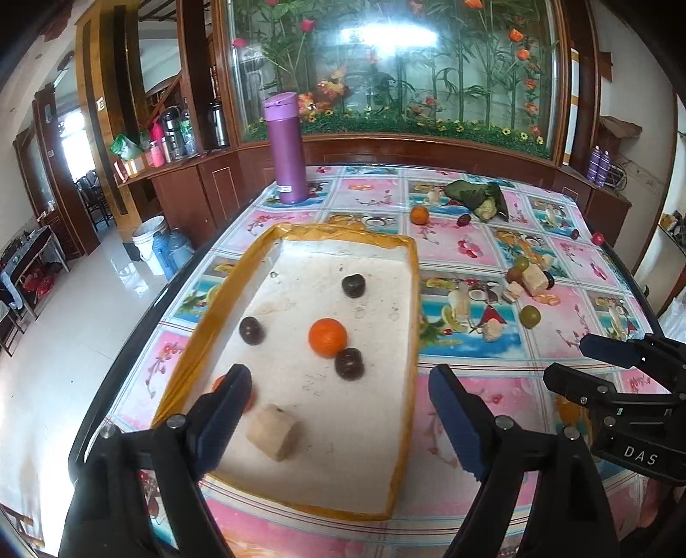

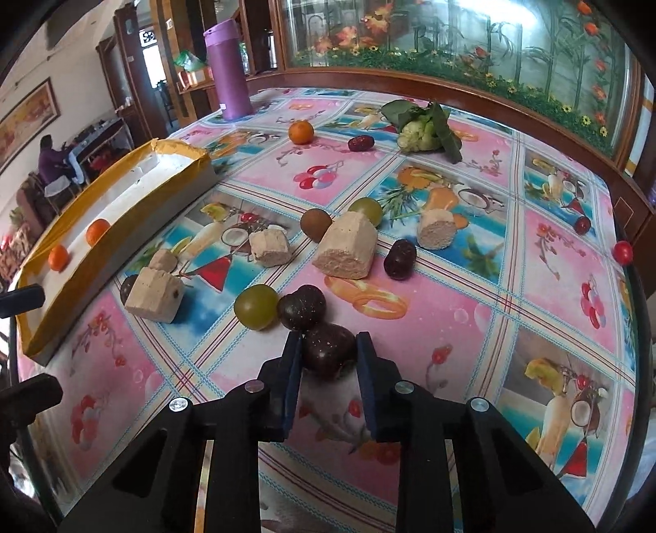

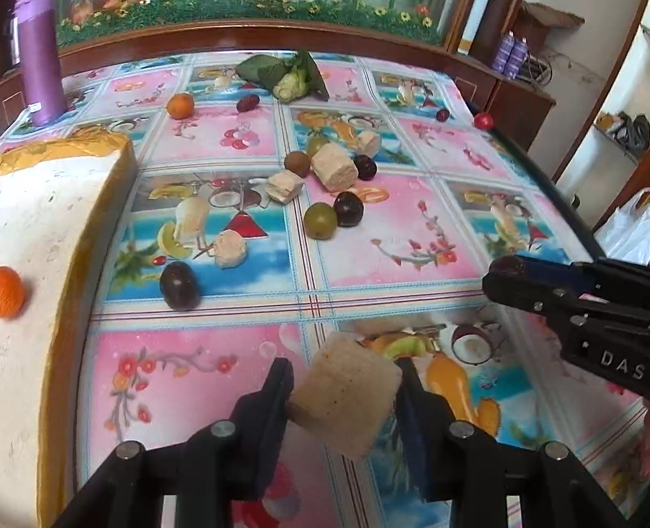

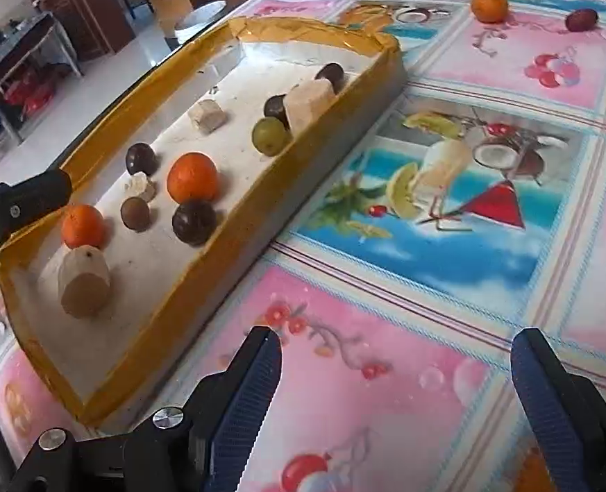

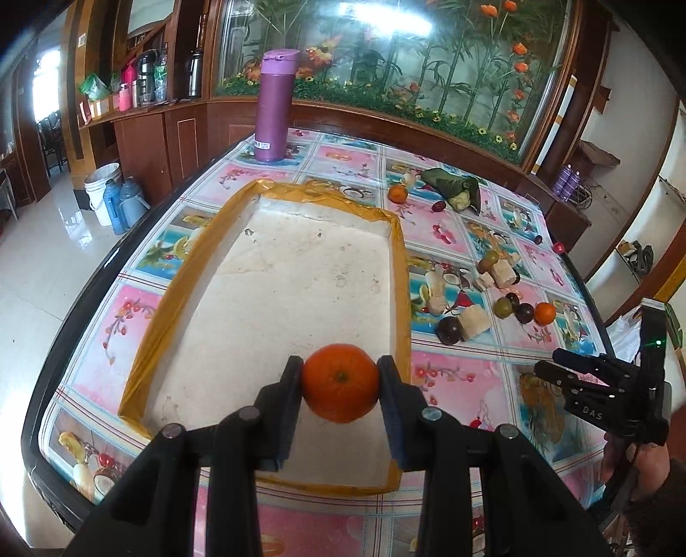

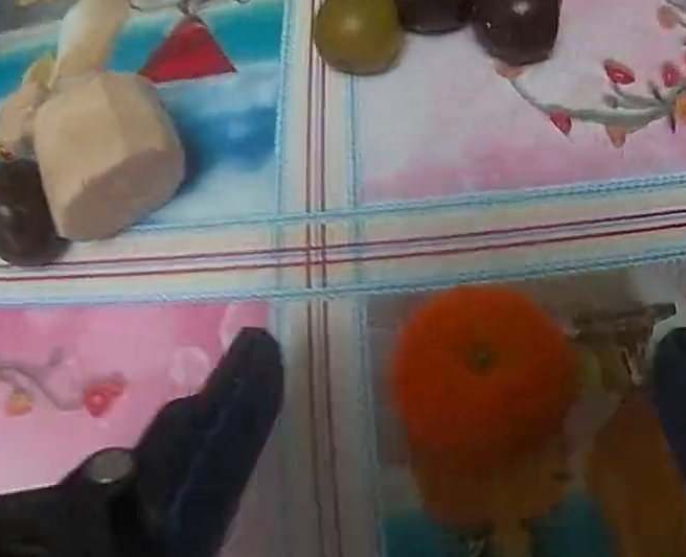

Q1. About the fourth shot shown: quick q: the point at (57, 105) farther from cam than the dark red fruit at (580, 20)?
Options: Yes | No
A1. Yes

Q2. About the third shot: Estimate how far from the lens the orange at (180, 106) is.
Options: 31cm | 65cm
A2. 31cm

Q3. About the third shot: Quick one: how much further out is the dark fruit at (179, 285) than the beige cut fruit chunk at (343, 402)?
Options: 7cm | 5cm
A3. 7cm

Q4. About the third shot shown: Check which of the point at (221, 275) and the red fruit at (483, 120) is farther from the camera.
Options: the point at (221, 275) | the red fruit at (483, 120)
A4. the red fruit at (483, 120)

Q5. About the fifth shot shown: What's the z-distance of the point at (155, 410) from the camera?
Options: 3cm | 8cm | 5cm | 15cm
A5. 15cm

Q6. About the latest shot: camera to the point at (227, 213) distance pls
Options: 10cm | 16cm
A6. 16cm

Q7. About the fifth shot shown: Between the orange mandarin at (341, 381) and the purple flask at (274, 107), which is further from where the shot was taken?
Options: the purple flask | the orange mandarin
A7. the purple flask

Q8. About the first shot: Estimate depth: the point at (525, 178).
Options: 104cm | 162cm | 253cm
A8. 104cm

